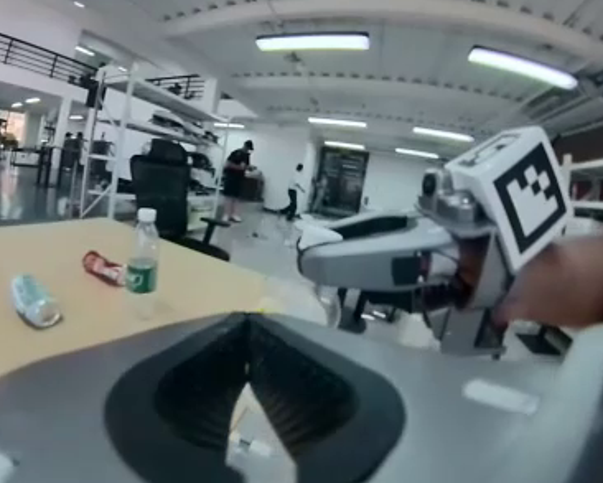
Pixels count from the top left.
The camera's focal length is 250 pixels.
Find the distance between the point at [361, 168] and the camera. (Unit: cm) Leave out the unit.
592

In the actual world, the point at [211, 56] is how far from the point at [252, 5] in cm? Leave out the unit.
164

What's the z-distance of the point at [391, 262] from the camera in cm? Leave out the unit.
17

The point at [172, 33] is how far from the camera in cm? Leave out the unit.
197

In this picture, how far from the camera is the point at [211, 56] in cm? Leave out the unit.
295

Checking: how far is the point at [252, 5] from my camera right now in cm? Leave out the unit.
172

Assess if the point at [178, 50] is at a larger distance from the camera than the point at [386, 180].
No

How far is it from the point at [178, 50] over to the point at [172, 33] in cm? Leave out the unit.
44

